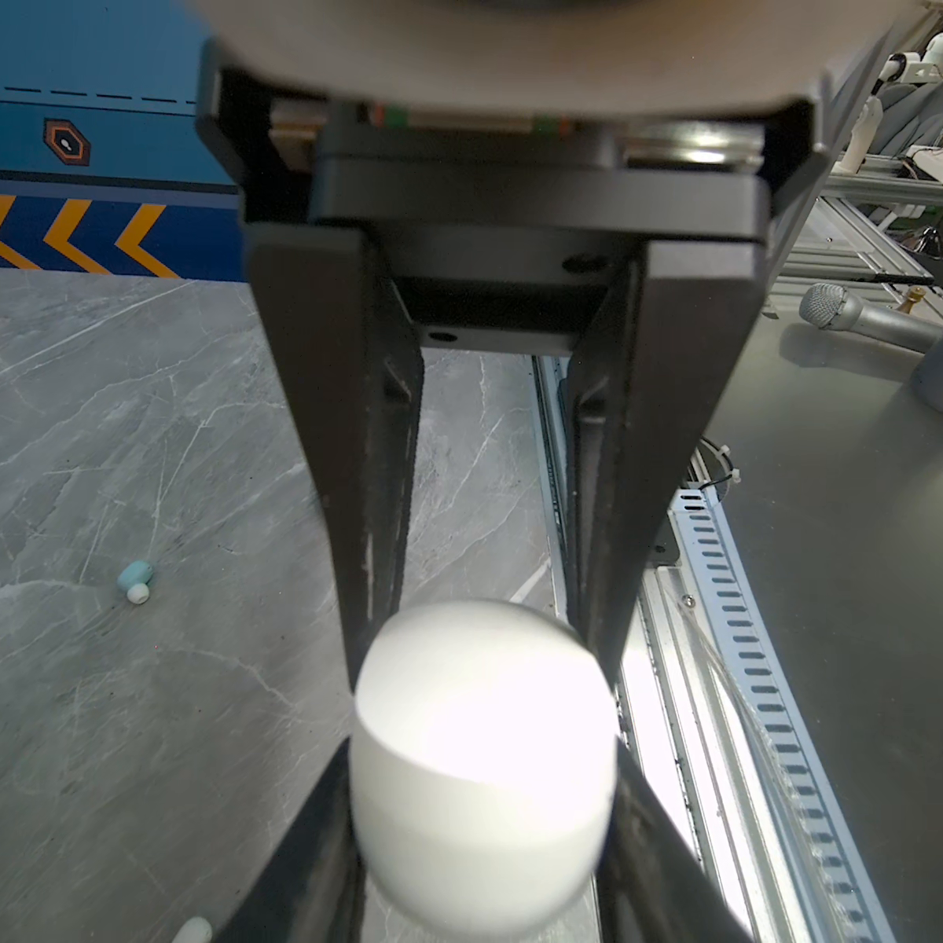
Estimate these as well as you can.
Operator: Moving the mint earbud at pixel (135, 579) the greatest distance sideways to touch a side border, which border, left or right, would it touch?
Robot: right
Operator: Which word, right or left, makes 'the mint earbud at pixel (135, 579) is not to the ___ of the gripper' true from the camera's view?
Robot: right
